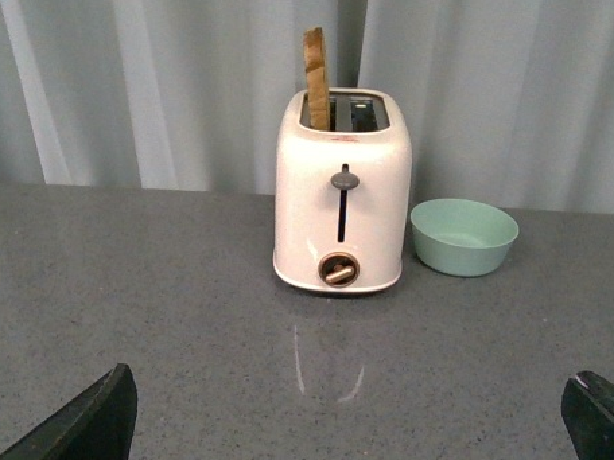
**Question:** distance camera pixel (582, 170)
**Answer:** 75.2 cm

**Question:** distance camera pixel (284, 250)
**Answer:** 53.6 cm

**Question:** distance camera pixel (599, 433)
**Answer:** 8.7 cm

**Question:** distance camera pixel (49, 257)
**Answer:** 61.8 cm

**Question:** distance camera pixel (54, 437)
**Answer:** 7.4 cm

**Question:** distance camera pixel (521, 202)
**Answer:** 78.0 cm

